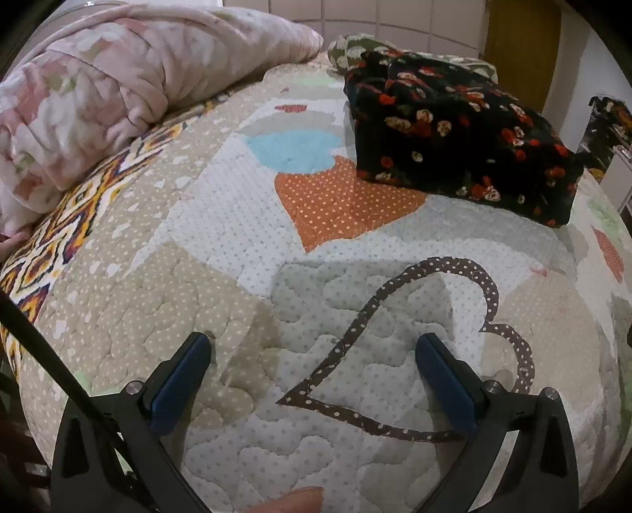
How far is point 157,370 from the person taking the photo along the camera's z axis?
2.82 inches

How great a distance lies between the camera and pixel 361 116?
0.473ft

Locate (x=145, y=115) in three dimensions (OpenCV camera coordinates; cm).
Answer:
(-28.6, -25.4, 27.8)

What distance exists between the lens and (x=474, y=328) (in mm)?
105

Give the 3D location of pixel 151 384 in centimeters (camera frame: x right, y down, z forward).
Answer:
(-5.7, 4.2, 6.4)

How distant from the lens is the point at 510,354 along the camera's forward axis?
0.303ft

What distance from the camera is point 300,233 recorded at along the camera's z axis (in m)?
0.145

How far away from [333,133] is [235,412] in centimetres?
25.0

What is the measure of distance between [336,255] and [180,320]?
9.1 cm

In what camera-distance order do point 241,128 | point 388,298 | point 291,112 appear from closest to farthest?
point 388,298, point 241,128, point 291,112

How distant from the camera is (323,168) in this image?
0.186 metres

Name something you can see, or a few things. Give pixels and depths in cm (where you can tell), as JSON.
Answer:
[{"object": "quilt", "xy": [245, 220], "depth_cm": 15.2}, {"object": "rolled pink blanket", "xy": [98, 87]}, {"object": "folded garment", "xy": [454, 130], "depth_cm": 12.6}]

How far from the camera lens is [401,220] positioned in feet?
0.499

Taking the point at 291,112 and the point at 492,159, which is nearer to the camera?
the point at 492,159

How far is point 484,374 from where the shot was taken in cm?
9.0

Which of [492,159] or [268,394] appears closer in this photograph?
[268,394]

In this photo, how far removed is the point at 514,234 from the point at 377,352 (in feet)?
0.495

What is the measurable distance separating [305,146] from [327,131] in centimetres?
4.4
